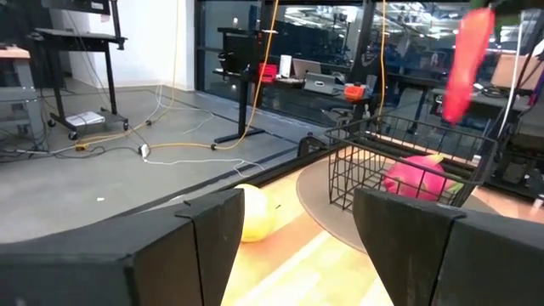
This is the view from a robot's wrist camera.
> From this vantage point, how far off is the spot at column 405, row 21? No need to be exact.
3.4 m
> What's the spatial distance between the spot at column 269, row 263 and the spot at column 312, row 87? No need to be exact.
2.1 m
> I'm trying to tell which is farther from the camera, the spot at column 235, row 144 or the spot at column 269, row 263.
the spot at column 235, row 144
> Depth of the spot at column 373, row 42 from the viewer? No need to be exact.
3.2 m
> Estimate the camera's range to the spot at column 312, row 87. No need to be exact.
2.3 m
